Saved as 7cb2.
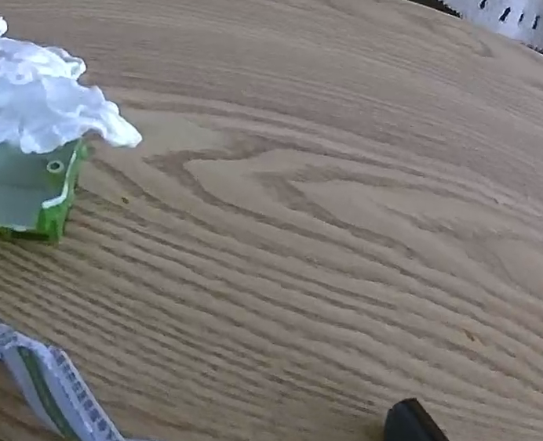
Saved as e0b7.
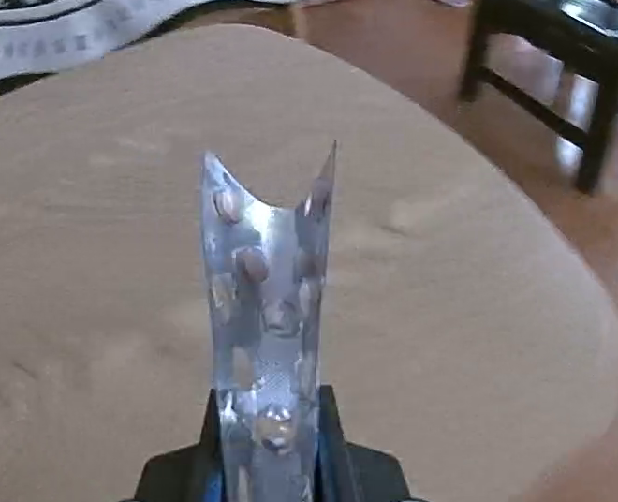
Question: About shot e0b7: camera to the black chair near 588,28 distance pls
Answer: 0.905 m

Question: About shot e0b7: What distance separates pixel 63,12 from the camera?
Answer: 0.848 m

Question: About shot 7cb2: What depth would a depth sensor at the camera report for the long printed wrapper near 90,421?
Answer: 0.092 m

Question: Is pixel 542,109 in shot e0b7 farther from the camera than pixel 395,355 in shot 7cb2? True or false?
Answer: true

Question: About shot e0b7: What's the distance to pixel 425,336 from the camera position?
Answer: 0.251 m

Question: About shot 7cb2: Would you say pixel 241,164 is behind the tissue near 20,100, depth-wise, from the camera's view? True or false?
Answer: true

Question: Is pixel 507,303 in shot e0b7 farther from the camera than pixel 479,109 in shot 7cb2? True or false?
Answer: true

